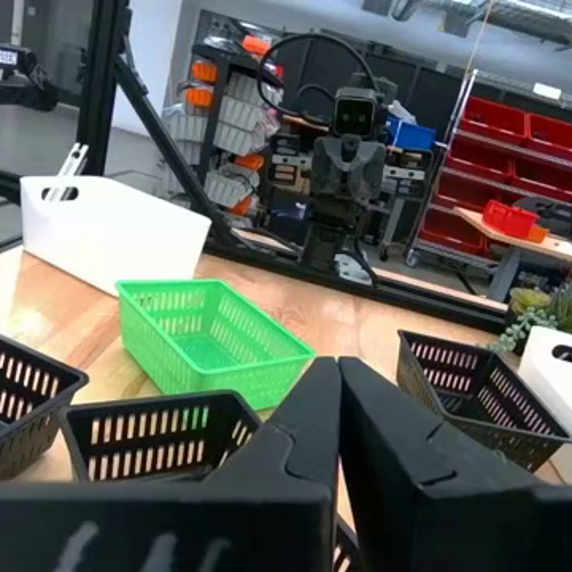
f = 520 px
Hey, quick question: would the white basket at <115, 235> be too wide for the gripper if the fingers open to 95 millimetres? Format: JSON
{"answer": true}
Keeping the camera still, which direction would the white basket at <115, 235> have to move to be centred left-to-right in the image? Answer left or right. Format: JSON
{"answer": "right"}
